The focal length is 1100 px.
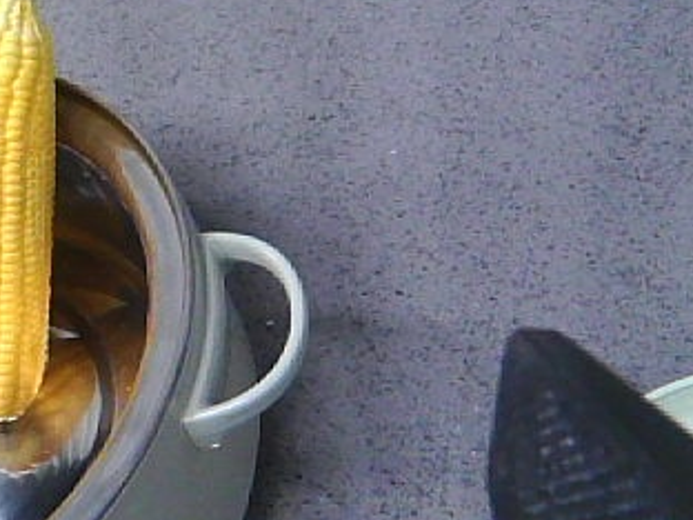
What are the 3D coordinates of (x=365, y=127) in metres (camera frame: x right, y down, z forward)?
(0.010, -0.068, 0.569)

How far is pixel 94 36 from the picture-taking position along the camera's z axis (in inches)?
24.50

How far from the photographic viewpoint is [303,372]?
49.6cm

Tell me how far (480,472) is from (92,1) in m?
0.358

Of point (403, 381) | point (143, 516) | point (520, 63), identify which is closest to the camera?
point (143, 516)

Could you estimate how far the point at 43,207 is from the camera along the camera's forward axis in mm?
403

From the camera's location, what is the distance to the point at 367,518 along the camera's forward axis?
1.509ft

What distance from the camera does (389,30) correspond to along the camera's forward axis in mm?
604

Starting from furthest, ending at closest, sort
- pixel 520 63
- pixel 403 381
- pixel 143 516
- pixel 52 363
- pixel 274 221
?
1. pixel 520 63
2. pixel 274 221
3. pixel 403 381
4. pixel 52 363
5. pixel 143 516

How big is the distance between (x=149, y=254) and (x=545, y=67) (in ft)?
0.904

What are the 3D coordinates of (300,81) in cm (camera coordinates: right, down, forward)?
(-2.4, -9.6, 59.0)

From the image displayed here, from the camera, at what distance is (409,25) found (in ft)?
1.981

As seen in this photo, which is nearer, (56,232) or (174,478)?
(174,478)

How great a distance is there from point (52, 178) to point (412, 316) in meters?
0.180

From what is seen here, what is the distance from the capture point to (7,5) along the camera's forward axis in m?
0.380

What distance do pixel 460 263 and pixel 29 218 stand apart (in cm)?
20.8

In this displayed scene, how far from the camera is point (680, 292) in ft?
1.638

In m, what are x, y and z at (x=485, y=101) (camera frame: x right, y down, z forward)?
(0.070, -0.081, 0.570)

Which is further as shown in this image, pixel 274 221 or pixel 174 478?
pixel 274 221

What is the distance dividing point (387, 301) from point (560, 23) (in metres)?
0.190

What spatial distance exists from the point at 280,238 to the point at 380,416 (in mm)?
102

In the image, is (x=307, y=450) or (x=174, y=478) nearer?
(x=174, y=478)

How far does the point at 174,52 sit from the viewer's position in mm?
609
